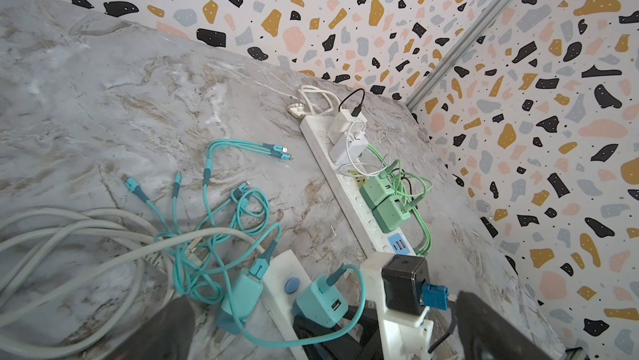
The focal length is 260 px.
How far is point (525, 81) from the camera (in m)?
0.695
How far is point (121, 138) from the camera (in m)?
0.324
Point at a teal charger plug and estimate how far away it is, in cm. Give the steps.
Location: (321, 304)
Endpoints: (312, 281), (346, 313)
Span in the image = √((346 − 312)² + (313 − 281)²) = 47 px
Physical span ≈ 4.2 cm
Distance from the camera = focal length × physical span ÷ span in the image = 260 × 4.2 ÷ 47 = 23.2 cm
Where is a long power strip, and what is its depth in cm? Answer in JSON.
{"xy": [374, 240], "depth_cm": 40.3}
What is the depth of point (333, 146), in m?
0.488
